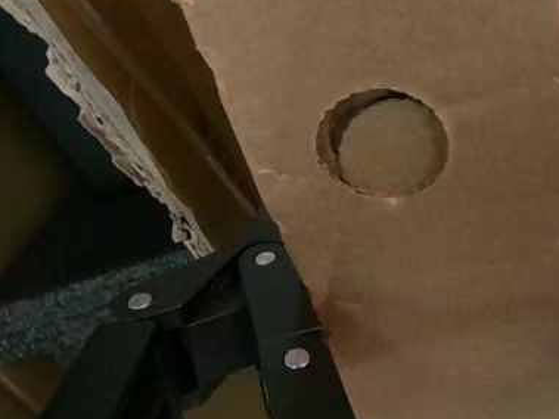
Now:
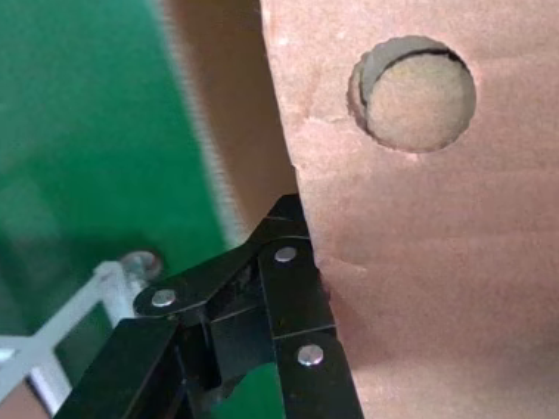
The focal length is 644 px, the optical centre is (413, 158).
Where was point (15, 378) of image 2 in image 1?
out of view
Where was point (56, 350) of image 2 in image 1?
out of view
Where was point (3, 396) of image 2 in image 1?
out of view
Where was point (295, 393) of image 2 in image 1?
on the gripper
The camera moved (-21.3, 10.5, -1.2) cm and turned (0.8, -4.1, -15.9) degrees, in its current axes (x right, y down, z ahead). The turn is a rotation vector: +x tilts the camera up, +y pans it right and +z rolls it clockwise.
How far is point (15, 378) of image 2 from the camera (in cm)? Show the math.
In image 1: out of view, so can't triangulate
Estimated depth ≈ 102.8 cm
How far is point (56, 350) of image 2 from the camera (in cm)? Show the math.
In image 1: out of view, so can't triangulate
Estimated depth ≈ 114.3 cm
